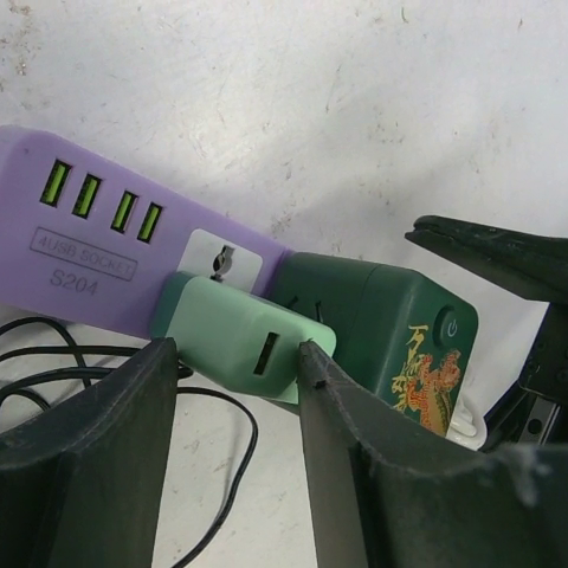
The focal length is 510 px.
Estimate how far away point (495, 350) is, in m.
0.40
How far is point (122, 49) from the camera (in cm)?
17.1
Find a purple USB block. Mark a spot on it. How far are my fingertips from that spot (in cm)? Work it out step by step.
Where the fingertips would meet: pixel (235, 348), depth ≈ 14.9 cm
Purple USB block: pixel (72, 236), depth ≈ 14.7 cm
Forward = object depth - fingertip depth = 14.7 - 14.9 = -0.2 cm
Right of the fingertips ≈ -4.7 cm
Down from the fingertips ≈ -3.3 cm
Distance = sqrt(forward^2 + right^2 + down^2) = sqrt((-0.2)^2 + (-4.7)^2 + (-3.3)^2) = 5.7 cm
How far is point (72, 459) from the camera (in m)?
0.07
